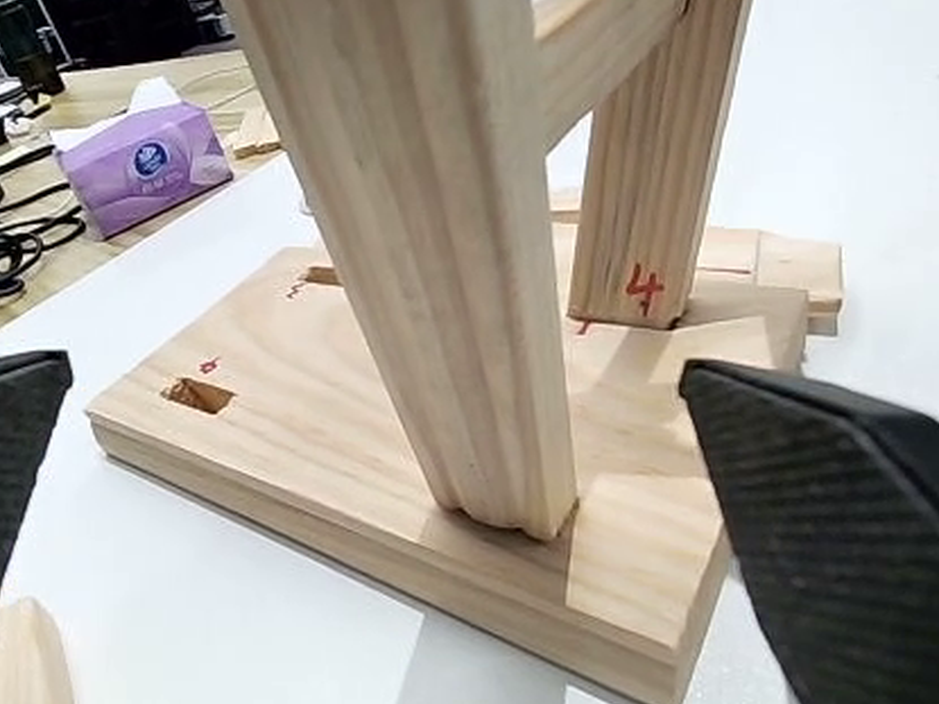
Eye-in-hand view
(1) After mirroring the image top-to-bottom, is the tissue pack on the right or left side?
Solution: left
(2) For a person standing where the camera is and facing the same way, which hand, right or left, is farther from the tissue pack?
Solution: right
